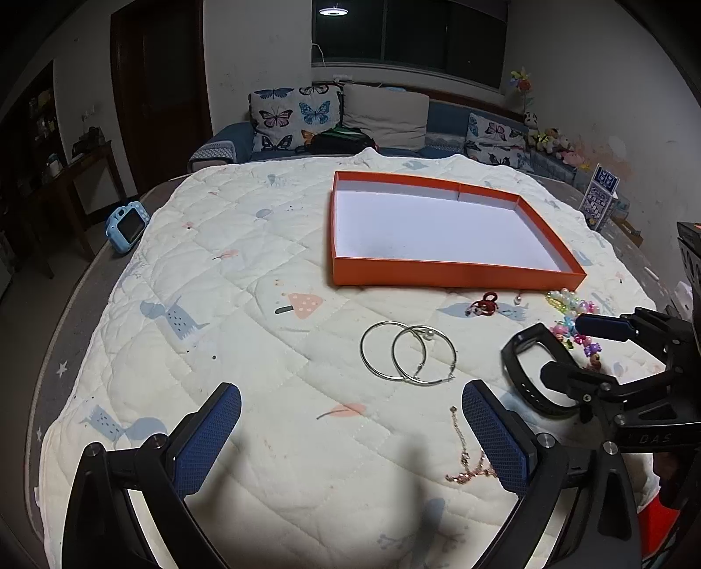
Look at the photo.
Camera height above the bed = 16.7 cm
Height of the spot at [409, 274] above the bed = 1.6 cm
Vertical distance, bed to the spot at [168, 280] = 0.0 cm
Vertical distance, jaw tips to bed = 4.6 cm
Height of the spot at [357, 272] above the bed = 1.8 cm
